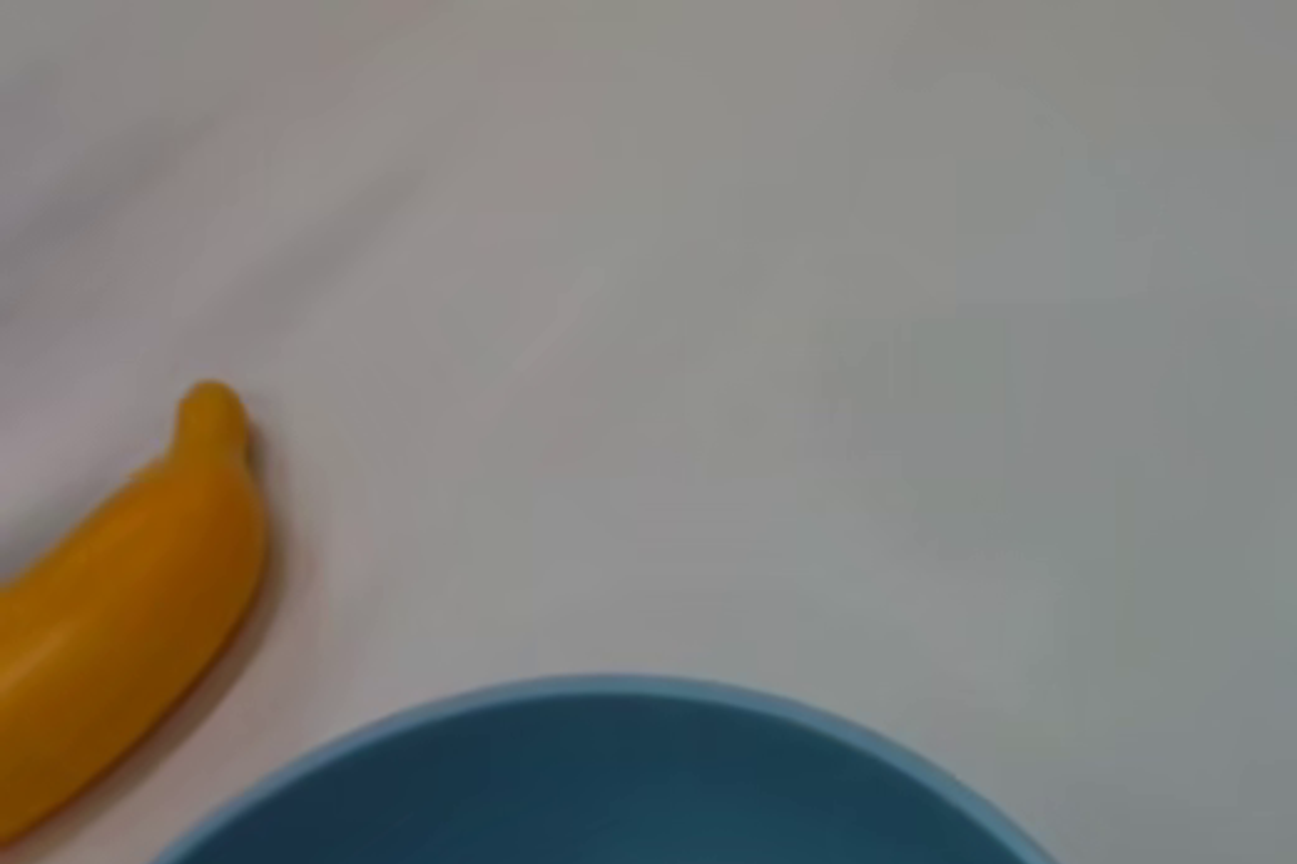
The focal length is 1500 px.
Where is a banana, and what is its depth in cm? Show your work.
Pixel: (118, 616)
Endpoints: (49, 552), (187, 685)
Size in pixels = √((187 − 49)² + (685 − 552)²) = 192 px
Actual size ≈ 3.6 cm
Distance from the camera = focal length × actual size ÷ size in pixels = 1500 × 3.6 ÷ 192 = 28.1 cm
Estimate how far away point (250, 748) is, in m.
0.298
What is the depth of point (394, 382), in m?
0.353
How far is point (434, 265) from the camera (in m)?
0.376
